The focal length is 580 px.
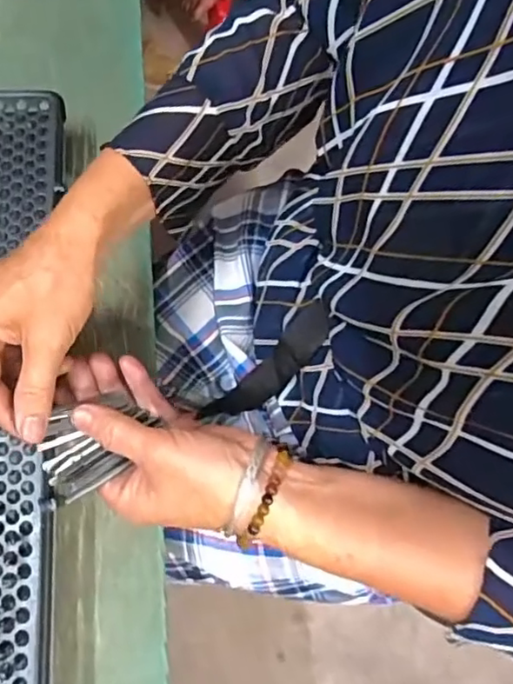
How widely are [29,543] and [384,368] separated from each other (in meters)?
0.23

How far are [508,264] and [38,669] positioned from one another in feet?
1.05

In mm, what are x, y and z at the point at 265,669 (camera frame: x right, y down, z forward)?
(-11, 533, 1015)

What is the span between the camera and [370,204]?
0.33 m

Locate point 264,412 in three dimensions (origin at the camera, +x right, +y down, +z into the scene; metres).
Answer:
(-0.005, 0.055, 0.495)

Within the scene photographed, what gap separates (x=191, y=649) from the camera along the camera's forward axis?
3.302ft

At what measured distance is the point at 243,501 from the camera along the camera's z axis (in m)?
0.30

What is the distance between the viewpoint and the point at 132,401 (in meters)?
0.35

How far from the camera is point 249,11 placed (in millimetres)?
341

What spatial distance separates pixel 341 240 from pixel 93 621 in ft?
0.99

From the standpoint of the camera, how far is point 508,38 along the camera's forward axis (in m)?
0.25

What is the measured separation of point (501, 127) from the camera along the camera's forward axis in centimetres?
26.3

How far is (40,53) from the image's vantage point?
47.8 centimetres

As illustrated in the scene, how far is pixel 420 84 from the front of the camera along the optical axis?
0.945ft

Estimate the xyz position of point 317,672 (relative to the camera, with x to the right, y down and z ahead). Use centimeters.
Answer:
(7.1, 52.7, 101.8)

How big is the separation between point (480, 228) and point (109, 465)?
0.22 meters
